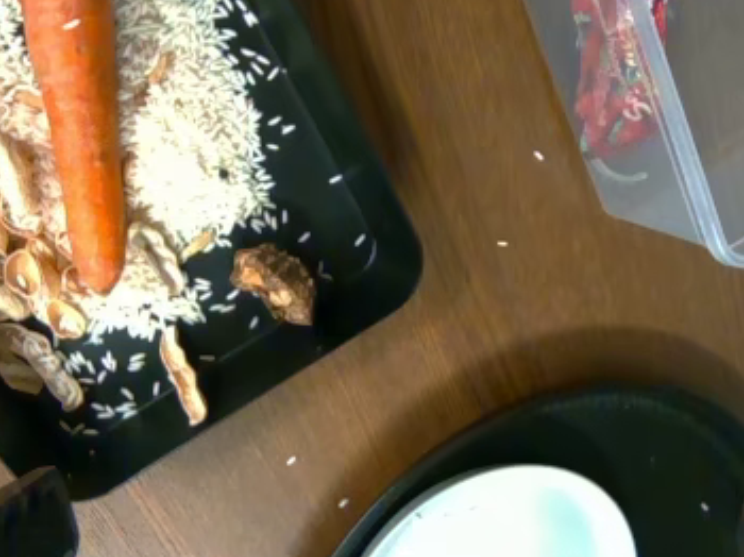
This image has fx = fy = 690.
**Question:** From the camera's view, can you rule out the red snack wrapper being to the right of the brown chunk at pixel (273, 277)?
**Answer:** no

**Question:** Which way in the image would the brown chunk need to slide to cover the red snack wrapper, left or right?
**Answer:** right

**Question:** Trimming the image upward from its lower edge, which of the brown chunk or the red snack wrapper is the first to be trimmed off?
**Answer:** the brown chunk

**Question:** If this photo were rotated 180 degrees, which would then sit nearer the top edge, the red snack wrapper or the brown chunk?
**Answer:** the brown chunk

